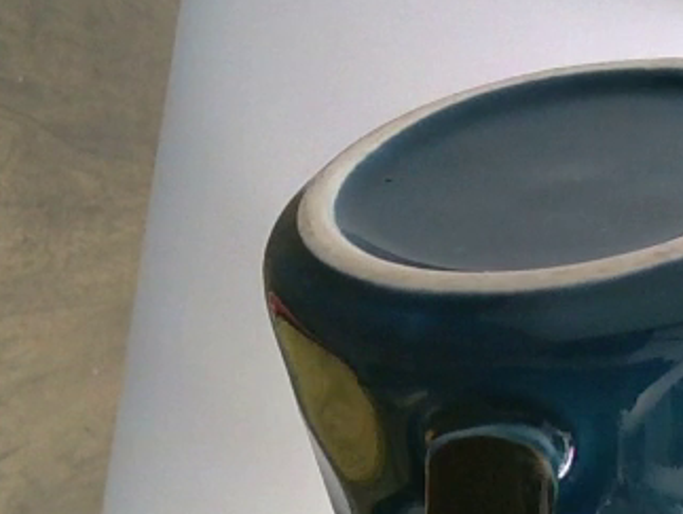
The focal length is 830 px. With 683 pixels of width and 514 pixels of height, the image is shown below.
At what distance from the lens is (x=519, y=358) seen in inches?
3.40

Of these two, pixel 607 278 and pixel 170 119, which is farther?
pixel 170 119

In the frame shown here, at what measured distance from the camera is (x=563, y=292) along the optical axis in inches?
3.47

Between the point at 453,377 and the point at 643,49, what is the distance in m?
0.667

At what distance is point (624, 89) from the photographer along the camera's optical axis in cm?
13.3

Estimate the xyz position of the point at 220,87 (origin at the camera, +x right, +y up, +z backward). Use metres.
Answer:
(-0.096, 0.138, -0.723)

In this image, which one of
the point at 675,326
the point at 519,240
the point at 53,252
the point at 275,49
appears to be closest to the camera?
the point at 675,326

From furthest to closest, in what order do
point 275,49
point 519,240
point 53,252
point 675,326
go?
point 275,49, point 53,252, point 519,240, point 675,326

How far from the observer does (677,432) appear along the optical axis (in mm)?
89

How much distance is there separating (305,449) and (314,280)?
670 mm

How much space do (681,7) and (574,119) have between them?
0.625m

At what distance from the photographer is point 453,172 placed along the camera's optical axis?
0.409 feet

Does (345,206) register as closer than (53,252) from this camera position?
Yes

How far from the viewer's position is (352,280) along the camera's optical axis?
0.098 m

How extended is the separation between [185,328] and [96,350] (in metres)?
0.120

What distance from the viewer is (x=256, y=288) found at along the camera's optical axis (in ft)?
2.415

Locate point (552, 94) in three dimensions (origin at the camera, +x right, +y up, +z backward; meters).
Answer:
(0.036, 0.027, -0.139)

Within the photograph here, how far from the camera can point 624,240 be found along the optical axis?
0.101 m

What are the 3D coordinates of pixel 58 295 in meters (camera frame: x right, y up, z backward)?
(-0.175, -0.025, -0.549)

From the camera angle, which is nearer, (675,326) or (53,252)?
(675,326)

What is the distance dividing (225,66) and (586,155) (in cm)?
63.1

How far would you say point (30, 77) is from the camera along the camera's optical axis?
1.531 feet

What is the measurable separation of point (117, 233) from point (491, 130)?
20.77 inches
